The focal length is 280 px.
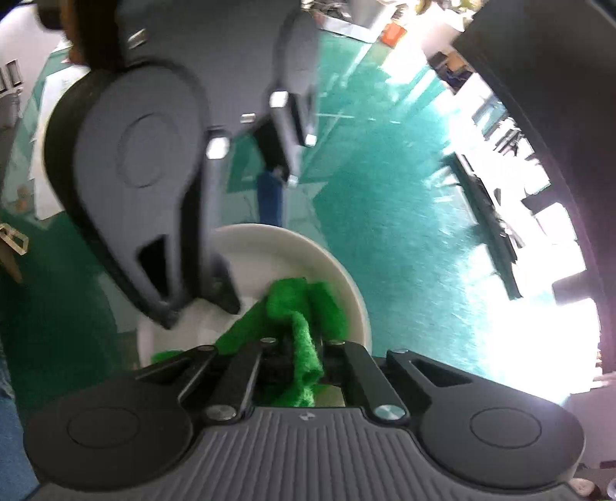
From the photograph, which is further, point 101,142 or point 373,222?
point 373,222

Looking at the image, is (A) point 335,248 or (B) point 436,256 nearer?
(A) point 335,248

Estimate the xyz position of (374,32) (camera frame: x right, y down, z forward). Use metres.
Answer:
(0.124, -0.402, 0.373)

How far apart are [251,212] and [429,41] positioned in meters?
1.753

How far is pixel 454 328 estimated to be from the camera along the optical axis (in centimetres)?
22.8

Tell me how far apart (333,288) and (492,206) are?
11.00 inches

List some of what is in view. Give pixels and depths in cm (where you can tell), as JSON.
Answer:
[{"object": "crumpled green cloth", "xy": [303, 301], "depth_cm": 13.4}, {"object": "white bowl", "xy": [269, 251]}]

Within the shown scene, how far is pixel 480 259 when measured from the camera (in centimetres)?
27.3

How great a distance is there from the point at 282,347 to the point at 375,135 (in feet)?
0.805

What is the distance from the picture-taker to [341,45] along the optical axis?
1.065ft

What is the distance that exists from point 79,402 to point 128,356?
100 millimetres

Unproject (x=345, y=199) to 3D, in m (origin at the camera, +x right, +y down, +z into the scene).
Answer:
(0.033, -0.050, 0.225)

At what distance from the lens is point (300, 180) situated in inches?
8.44

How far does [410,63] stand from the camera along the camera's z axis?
0.391m

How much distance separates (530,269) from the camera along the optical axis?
29.7cm

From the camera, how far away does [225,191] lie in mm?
189

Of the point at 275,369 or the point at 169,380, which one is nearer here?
the point at 169,380

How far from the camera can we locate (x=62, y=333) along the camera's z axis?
0.120 meters
